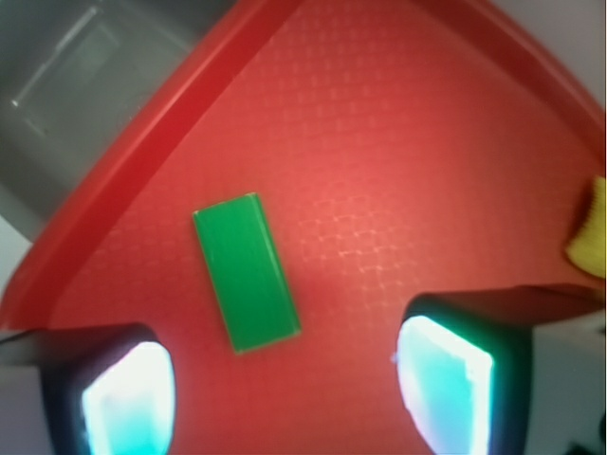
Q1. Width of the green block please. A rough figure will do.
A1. Probably around 30 mm.

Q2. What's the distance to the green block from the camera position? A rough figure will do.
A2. Around 130 mm.

